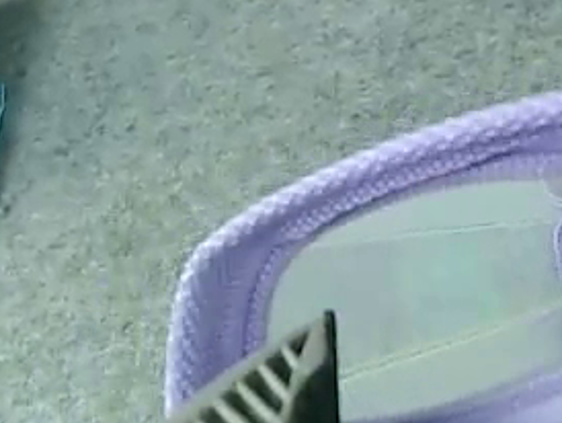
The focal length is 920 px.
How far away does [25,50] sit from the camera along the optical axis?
50.2 centimetres

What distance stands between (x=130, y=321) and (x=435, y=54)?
163mm

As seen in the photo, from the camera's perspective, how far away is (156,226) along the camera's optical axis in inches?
15.57

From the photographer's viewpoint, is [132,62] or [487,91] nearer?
[487,91]

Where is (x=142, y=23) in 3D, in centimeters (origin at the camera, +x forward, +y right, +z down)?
(47.2, -6.8, -9.3)

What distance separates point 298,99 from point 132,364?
0.128 metres

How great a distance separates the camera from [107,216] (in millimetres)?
411

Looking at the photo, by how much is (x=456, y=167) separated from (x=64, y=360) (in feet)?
0.971

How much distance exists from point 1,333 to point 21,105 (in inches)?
5.03

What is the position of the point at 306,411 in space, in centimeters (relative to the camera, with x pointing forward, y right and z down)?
(10.7, 0.3, 2.3)

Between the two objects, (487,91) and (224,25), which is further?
(224,25)

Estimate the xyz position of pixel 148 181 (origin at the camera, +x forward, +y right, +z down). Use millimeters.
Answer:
(412, -56, -13)

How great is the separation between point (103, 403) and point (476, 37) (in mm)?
204

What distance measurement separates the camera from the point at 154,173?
0.413 meters

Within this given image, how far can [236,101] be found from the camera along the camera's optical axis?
41.4 cm

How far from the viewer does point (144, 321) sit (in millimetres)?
373

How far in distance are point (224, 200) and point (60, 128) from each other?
0.367 ft

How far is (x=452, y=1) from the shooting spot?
15.31 inches

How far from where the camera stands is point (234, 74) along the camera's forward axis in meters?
0.423

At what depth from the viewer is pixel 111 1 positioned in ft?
1.615

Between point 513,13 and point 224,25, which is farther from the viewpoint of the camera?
point 224,25
